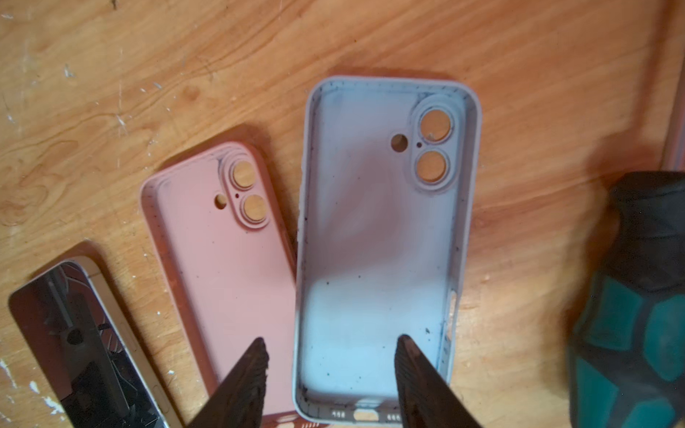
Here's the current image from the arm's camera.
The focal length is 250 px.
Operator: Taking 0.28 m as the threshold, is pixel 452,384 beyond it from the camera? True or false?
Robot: False
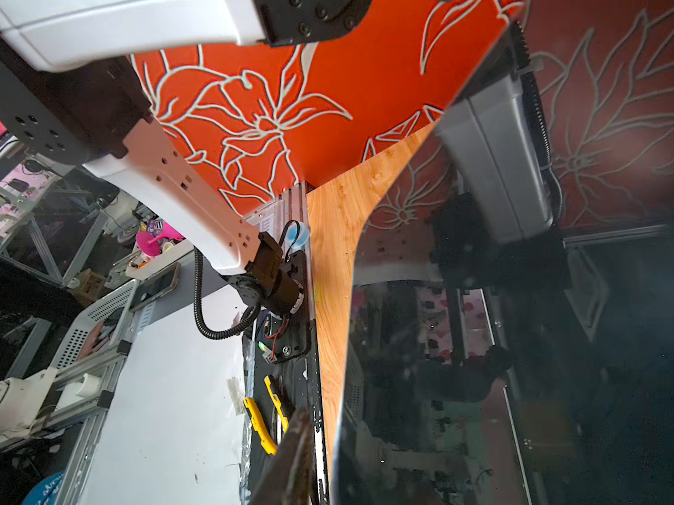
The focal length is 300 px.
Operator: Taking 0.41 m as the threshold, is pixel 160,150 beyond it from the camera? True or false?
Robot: False
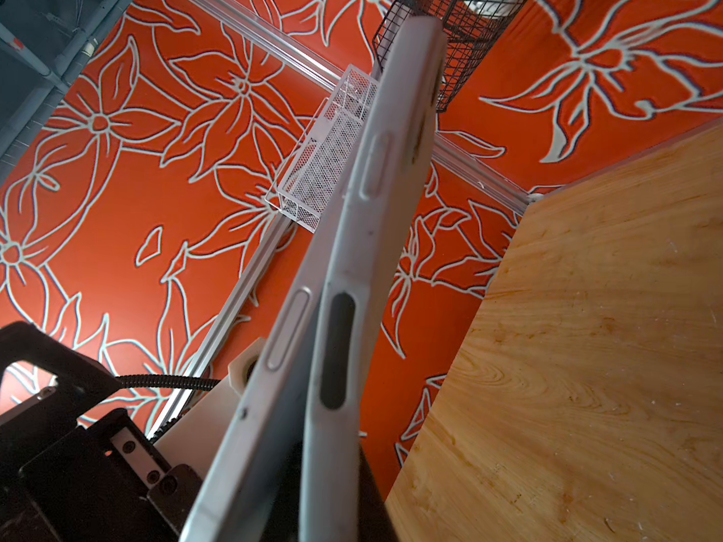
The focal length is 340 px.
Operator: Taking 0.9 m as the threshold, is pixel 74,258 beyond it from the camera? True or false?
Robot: False
